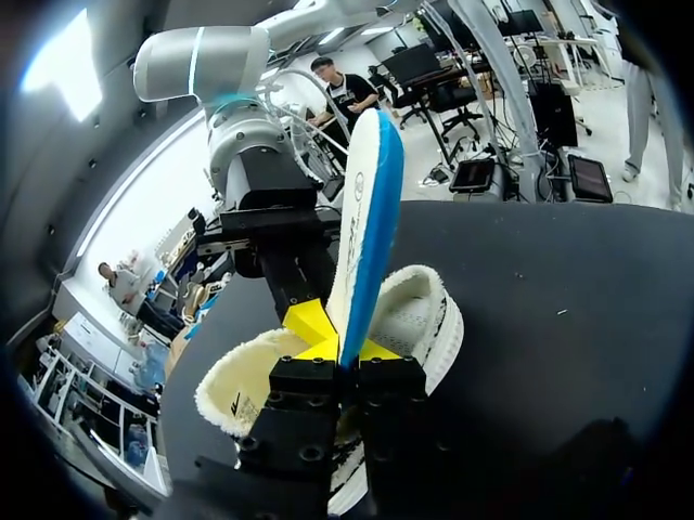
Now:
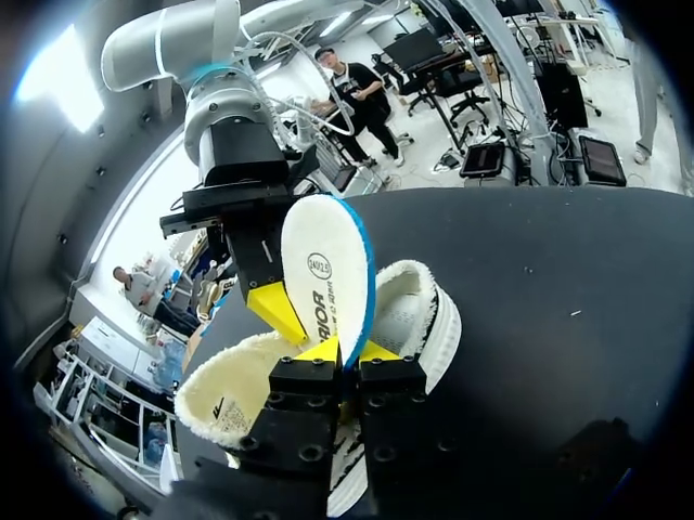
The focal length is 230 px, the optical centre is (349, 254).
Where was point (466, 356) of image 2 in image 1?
[466, 358]
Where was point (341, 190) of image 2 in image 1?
[330, 199]
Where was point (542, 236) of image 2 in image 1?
[532, 246]
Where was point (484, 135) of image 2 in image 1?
[474, 152]
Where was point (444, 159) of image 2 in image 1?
[433, 173]
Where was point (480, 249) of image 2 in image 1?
[476, 257]
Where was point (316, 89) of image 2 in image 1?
[311, 97]
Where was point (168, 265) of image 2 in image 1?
[153, 266]
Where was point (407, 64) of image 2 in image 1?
[403, 78]
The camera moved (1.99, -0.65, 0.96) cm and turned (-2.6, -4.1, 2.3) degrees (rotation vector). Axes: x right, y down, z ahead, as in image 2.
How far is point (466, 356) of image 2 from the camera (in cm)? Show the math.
Match in image 1: (466, 358)
Lens distortion: too large to triangulate
Estimated depth ≈ 13.2 cm
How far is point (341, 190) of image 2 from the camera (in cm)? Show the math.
Match in image 1: (330, 199)
Lens distortion: small
Corrected for the turn = (330, 199) rotated by (2.6, 4.1, -2.3) degrees = (344, 189)
Disparity in x = 344 - 341 = 3 px, too small to triangulate
Estimated depth ≈ 166.9 cm
